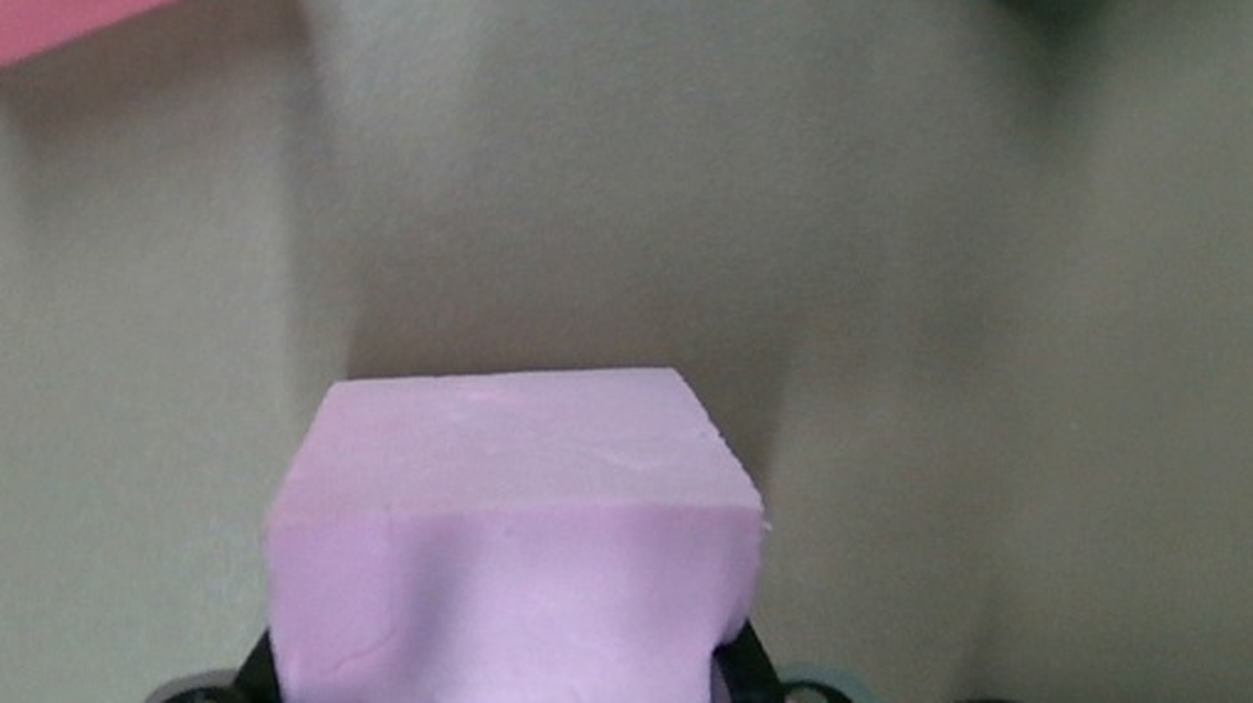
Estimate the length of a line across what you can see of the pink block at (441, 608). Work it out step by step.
Actual size ~ 5.9 cm
Edge pixels: (270, 608), (746, 608)
Size in the image = 746 - 270 = 476 px
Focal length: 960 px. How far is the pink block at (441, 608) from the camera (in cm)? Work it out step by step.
Depth = focal length * actual size / size in the image = 960 * 5.9 / 476 = 11.9 cm
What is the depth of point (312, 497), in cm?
11.6
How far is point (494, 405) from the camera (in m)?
0.151
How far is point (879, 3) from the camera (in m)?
0.173
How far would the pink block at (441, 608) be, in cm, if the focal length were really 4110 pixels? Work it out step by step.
Depth = focal length * actual size / size in the image = 4110 * 5.9 / 476 = 50.9 cm
